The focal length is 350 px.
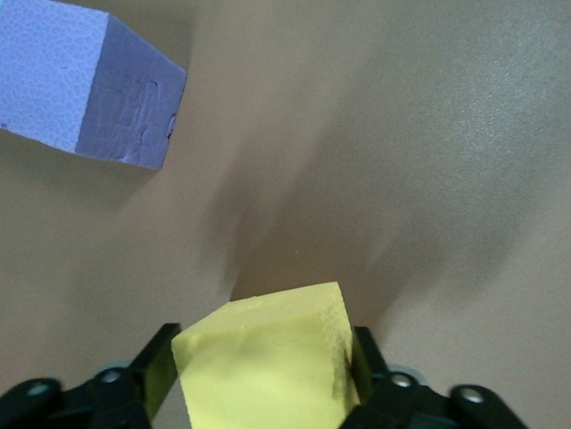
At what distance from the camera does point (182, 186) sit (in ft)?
0.653

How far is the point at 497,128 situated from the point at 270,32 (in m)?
0.124

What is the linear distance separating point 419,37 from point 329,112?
55 millimetres

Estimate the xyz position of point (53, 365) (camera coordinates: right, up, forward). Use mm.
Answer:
(-154, -96, 224)

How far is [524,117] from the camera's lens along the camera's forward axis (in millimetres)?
157

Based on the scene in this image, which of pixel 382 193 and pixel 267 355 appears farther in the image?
pixel 382 193

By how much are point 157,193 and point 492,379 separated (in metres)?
0.200

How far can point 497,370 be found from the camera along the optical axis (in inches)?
6.36

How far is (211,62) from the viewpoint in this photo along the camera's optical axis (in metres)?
0.193

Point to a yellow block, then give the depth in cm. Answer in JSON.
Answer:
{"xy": [268, 357], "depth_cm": 12.4}

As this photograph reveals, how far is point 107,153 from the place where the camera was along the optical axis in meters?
0.162

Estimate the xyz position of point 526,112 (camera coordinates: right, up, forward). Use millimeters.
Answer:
(109, 49, 157)

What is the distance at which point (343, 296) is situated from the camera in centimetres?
17.8

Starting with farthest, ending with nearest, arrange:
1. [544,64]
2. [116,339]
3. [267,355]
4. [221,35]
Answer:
[116,339] > [221,35] > [544,64] > [267,355]

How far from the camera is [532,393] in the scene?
0.520 feet

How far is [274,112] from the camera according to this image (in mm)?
185

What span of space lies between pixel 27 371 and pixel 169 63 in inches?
8.65
